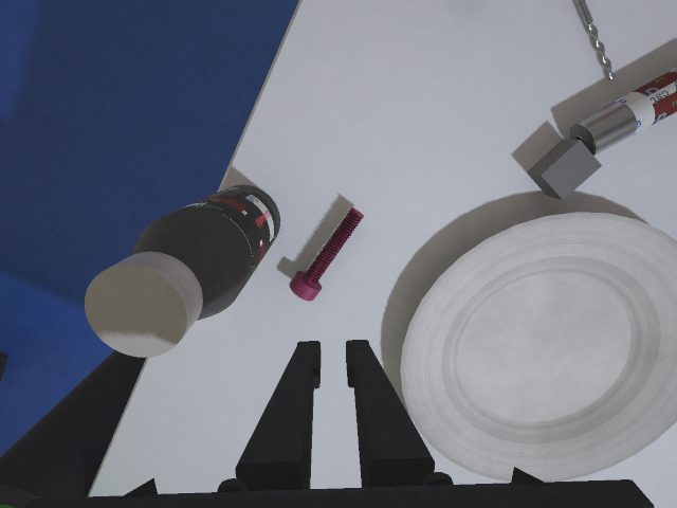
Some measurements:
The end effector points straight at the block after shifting 0.13 metres to the right and 0.05 metres up.
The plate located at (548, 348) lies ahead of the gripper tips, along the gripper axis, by 0.11 metres.
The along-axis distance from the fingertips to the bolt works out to 0.10 metres.
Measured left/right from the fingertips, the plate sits 0.15 metres to the right.
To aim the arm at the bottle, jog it 0.05 metres to the left and 0.03 metres up.
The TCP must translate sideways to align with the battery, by 0.16 metres to the right.
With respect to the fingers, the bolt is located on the left.
